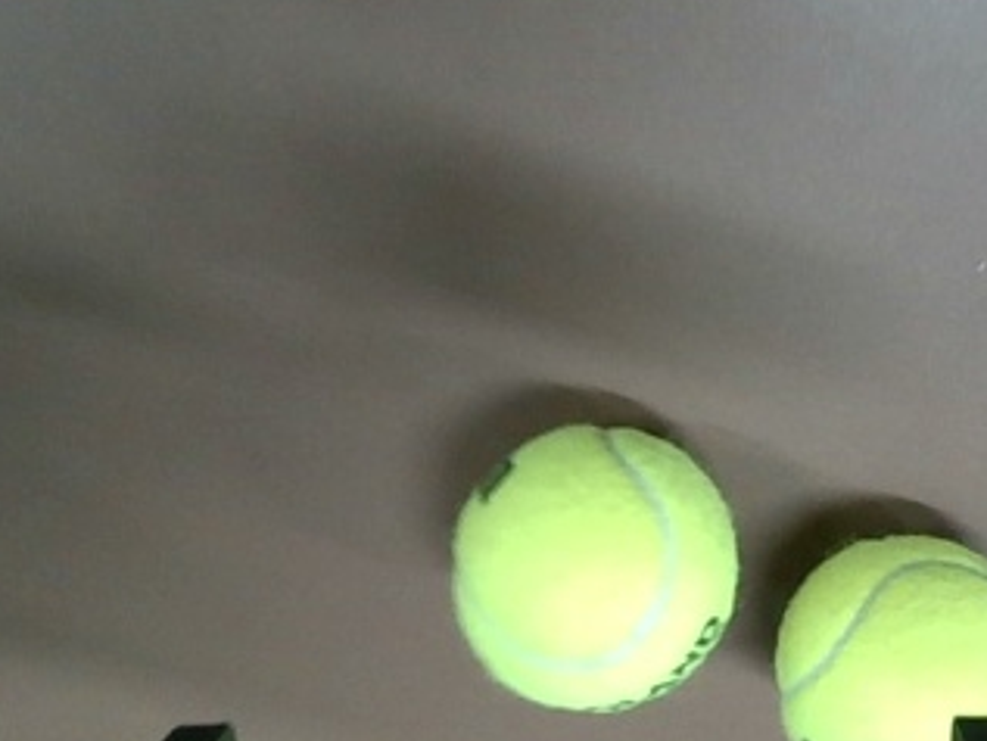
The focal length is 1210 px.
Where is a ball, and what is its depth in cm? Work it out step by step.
Location: (596, 543)
Opposite edges: (594, 428), (594, 711)
Apparent size = 711 − 428 = 283 px
Actual size ≈ 6.1 cm
Distance from the camera = focal length × actual size ÷ apparent size = 1210 × 6.1 ÷ 283 = 26.1 cm
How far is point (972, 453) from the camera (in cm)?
30.3
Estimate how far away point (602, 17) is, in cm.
26.6
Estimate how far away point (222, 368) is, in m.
0.300
